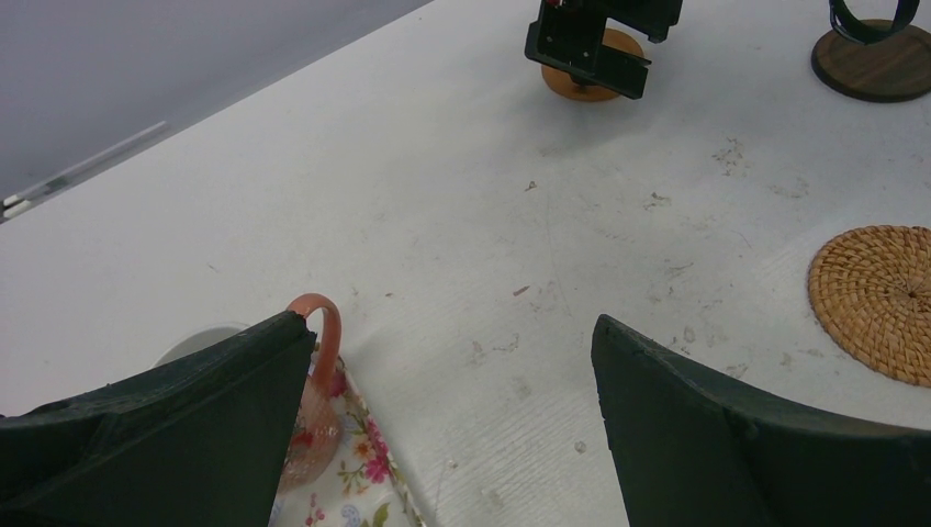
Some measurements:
- gap fingertips the salmon-pink cup handle located at (309, 302): 14 cm
- the dark brown coaster located at (877, 71) forward offset from the gripper tips along the gripper's pointing direction: 27 cm
- the floral-patterned tray located at (357, 496) distance (gripper tips): 19 cm
- the dark brown coaster located at (877, 71) lateral displacement from the gripper axis: right by 33 cm
